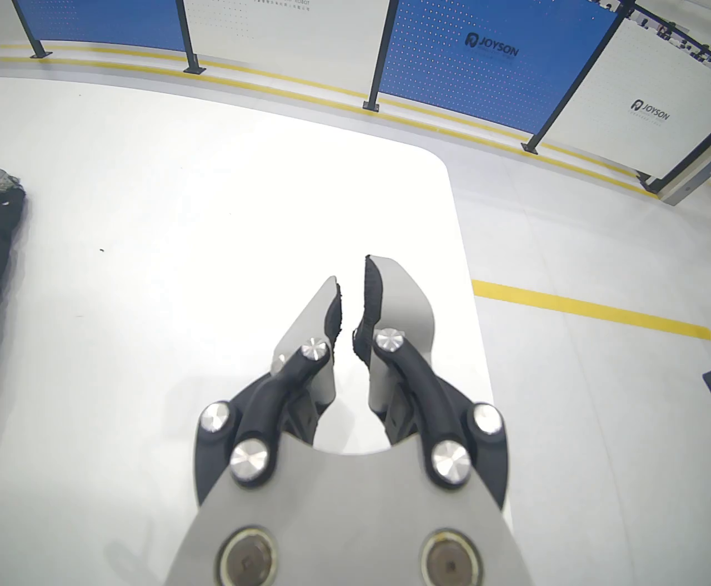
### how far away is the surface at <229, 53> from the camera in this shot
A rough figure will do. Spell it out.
seven feet

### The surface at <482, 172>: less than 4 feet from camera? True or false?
false

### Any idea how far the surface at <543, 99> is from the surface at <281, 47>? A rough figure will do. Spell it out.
seven feet

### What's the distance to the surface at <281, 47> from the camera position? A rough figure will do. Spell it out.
six feet

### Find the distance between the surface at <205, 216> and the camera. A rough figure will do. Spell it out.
one foot

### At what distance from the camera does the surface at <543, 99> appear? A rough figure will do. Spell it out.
seven feet

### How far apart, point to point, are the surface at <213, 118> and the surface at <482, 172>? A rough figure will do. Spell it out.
seven feet

